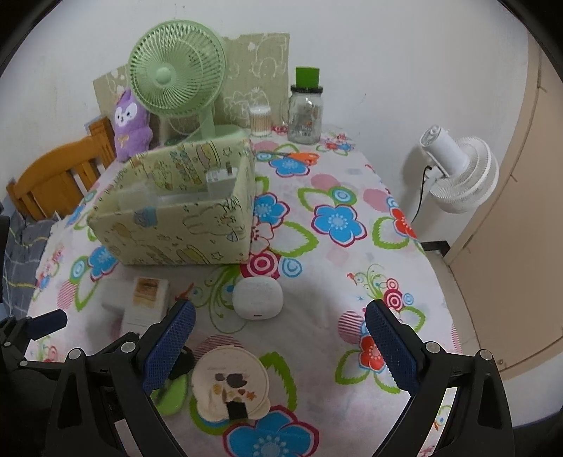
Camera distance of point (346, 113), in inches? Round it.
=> 21 in
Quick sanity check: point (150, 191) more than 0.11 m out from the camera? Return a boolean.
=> True
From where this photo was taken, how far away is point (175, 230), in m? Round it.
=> 0.20 m
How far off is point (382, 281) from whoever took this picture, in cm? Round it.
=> 24 cm
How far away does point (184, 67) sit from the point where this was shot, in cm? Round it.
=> 25 cm
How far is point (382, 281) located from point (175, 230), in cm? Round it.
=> 24 cm
